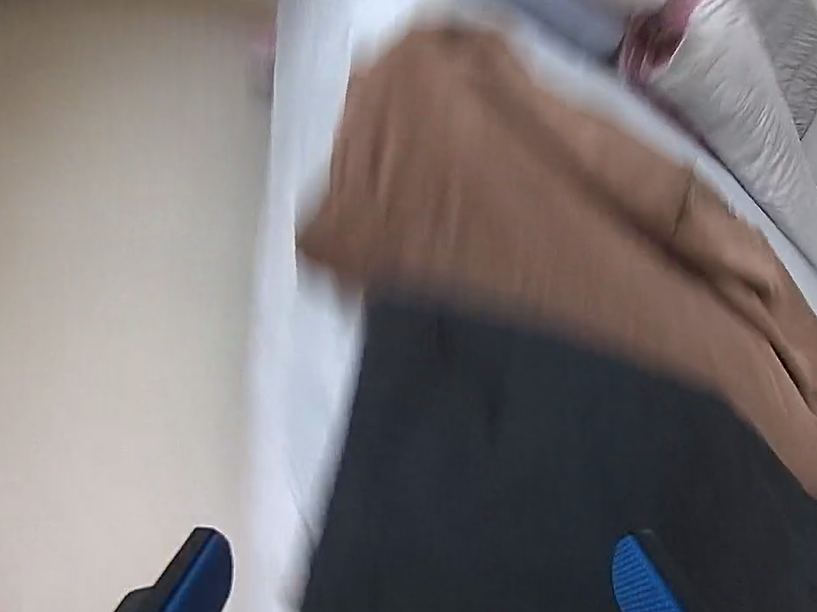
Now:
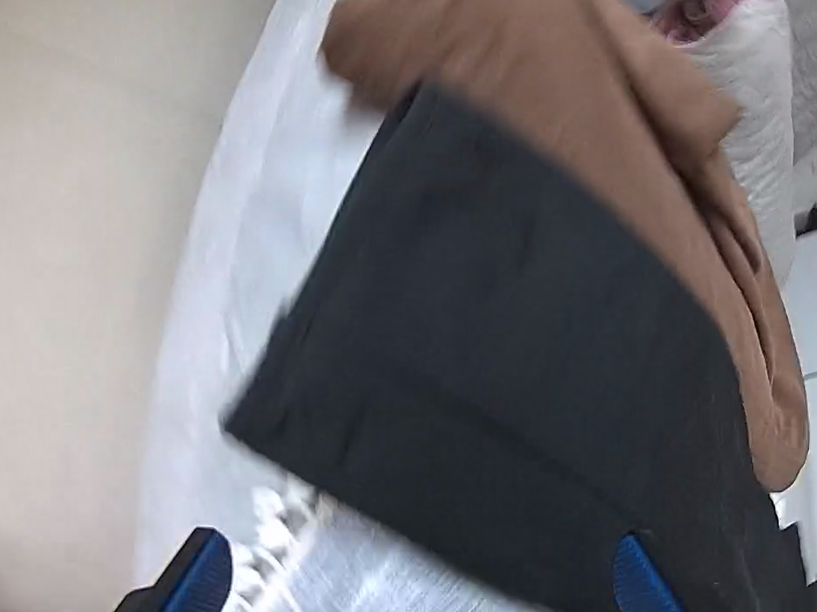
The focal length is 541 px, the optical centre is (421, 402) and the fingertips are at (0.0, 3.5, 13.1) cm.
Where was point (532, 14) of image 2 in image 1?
[469, 159]
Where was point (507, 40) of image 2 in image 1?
[451, 201]
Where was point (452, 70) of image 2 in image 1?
[408, 255]
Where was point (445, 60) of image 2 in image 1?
[400, 247]
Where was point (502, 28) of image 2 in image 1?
[444, 190]
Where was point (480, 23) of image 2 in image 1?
[422, 193]
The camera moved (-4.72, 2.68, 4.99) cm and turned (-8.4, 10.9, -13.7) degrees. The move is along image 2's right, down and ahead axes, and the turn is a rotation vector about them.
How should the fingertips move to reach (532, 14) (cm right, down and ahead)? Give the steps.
Same point in image 1: (469, 159)
Lens distortion: too large to triangulate
Estimated depth ≈ 18.6 cm
Right of the camera ≈ 4.8 cm
Down from the camera ≈ -16.8 cm
From the fingertips = (right, down, depth) − fingertips = (4.8, -16.8, 18.6) − (0.0, 3.5, 13.1) = (4.8, -20.3, 5.5) cm
Between the fingers? no
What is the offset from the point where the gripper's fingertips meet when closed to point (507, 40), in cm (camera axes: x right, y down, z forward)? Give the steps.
Same point in image 1: (451, 201)
Lens distortion: too large to triangulate
Estimated depth ≈ 18.1 cm
Right of the camera ≈ 3.5 cm
Down from the camera ≈ -14.6 cm
From the fingertips = (right, down, depth) − fingertips = (3.5, -14.6, 18.1) − (0.0, 3.5, 13.1) = (3.5, -18.1, 5.0) cm
Between the fingers? no
